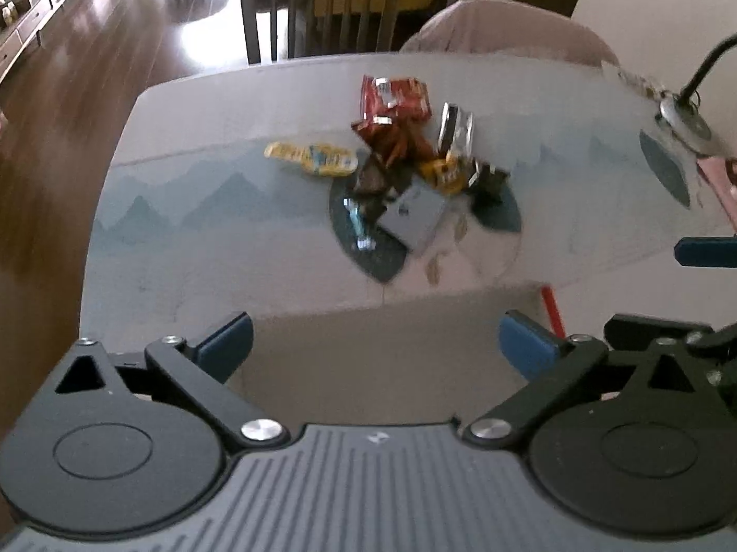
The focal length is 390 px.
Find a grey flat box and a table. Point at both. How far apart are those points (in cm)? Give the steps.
Grey flat box: pixel (414, 219), depth: about 45.0 cm
Table: pixel (183, 250), depth: about 40.7 cm
Gap across the image: about 26.5 cm
Depth gap = 45.0 - 40.7 = 4.3 cm
Distance = sqrt(gap across the image^2 + depth gap^2) = sqrt(26.5^2 + 4.3^2) = 26.8 cm
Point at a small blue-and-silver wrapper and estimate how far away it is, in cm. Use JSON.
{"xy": [358, 223], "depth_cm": 45.3}
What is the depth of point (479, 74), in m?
0.660
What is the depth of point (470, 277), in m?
0.434
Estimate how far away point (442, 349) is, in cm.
37.6
